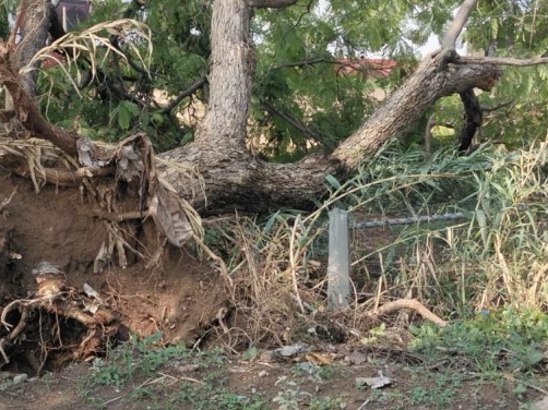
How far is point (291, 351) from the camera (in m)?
4.250
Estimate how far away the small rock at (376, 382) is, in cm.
384.2
